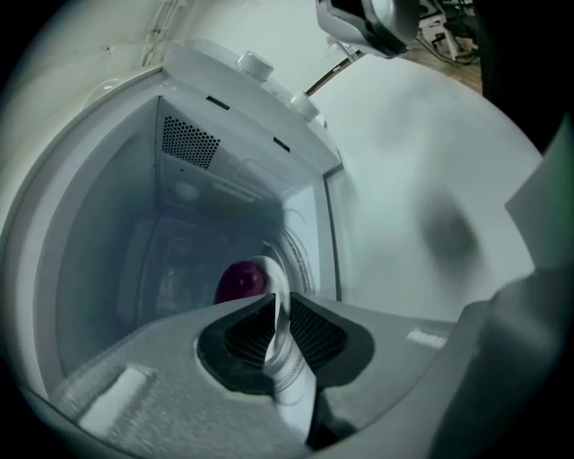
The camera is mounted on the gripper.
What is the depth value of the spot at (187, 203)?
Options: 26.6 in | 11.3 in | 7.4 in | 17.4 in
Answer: 7.4 in
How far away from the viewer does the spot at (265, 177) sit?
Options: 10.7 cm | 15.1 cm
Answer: 15.1 cm
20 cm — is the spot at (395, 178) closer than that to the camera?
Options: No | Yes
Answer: Yes
